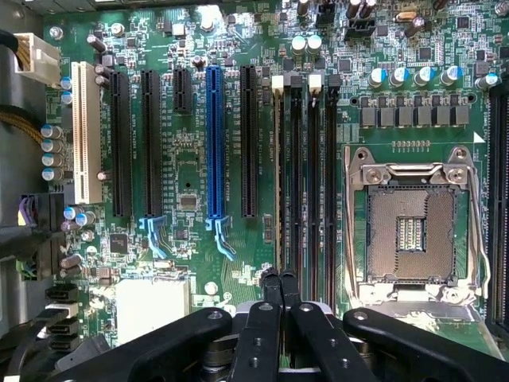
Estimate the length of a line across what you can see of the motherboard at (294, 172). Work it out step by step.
True size ≈ 27.3 cm
Edge pixels: (48, 166), (491, 178)
Size in the image = √((491 − 48)² + (178 − 166)²) = 443 px
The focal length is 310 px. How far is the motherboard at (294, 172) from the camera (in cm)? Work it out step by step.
Depth = focal length × true size ÷ size in the image = 310 × 27.3 ÷ 443 = 19.1 cm
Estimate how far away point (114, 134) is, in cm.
19.2
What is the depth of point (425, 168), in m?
0.180
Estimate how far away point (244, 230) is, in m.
0.195
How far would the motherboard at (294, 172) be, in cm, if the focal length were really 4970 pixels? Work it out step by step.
Depth = focal length × true size ÷ size in the image = 4970 × 27.3 ÷ 443 = 306.3 cm
